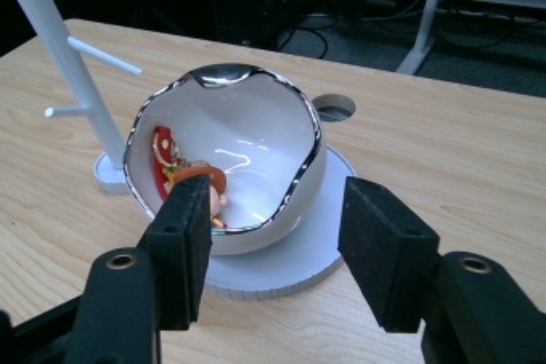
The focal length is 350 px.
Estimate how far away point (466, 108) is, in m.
0.35
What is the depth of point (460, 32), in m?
1.59
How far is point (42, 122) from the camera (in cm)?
43.0
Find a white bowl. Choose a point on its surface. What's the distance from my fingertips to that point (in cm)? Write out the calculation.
Where the fingertips would meet: pixel (275, 212), depth ≈ 11.2 cm
White bowl: pixel (238, 116), depth ≈ 28.3 cm
Ahead = object depth - fingertip depth = 28.3 - 11.2 = 17.1 cm
Right of the fingertips ≈ -1.7 cm
Down from the fingertips ≈ -6.8 cm
Distance = sqrt(ahead^2 + right^2 + down^2) = sqrt(17.1^2 + (-1.7)^2 + (-6.8)^2) = 18.5 cm
